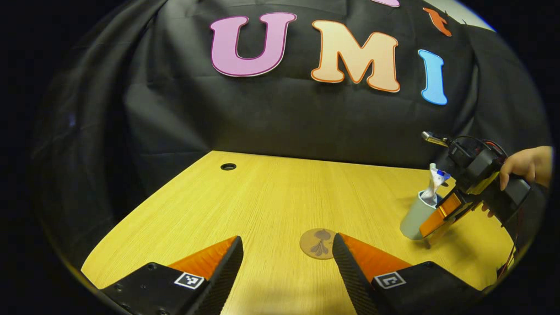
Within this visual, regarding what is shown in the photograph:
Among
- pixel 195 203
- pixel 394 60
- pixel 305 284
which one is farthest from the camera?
pixel 394 60

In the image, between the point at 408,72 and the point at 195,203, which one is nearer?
the point at 195,203

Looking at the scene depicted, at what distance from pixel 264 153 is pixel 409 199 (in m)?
0.549

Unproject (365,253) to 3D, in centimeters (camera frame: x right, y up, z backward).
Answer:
(5.9, -7.7, -9.7)

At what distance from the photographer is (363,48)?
45.8cm

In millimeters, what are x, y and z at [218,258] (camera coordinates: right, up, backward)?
(-43, -77, -96)

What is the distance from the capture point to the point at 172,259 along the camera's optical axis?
0.673 ft

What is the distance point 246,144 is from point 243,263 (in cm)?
51.3

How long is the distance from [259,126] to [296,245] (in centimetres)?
47.8

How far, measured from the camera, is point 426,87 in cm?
47.0

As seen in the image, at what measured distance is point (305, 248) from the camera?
263 millimetres

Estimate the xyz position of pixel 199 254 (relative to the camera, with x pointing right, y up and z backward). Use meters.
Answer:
(-0.058, -0.077, -0.098)

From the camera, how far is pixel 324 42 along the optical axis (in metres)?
0.464

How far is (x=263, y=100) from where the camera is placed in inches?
22.79

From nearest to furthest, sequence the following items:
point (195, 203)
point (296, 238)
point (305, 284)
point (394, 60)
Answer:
point (305, 284) → point (296, 238) → point (195, 203) → point (394, 60)

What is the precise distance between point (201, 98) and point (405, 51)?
818mm

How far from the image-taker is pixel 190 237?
0.875 feet

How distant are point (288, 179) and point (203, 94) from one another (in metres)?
0.454

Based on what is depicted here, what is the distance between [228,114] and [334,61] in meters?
0.430

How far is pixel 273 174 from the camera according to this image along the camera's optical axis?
0.536 m

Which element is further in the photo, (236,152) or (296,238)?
(236,152)

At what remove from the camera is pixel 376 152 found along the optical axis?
2.066 ft
